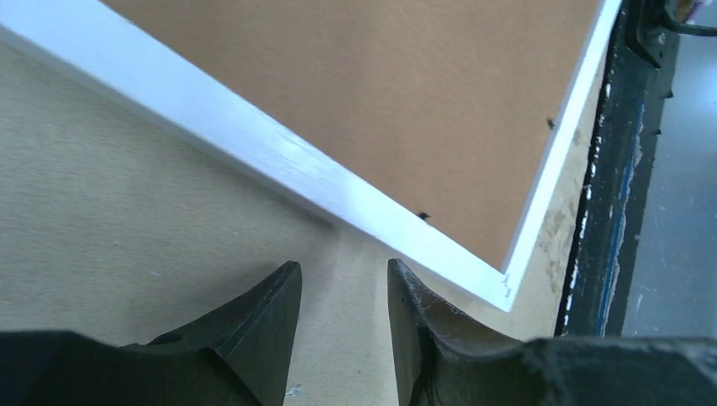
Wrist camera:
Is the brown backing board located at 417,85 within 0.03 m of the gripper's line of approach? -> No.
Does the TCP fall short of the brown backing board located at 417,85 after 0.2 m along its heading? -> No.
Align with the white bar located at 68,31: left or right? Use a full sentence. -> In this image, the white bar located at 68,31 sits on the gripper's left.
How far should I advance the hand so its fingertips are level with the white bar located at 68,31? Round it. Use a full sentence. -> Along the gripper's pointing direction, the white bar located at 68,31 lies ahead of the fingertips by 1 in.
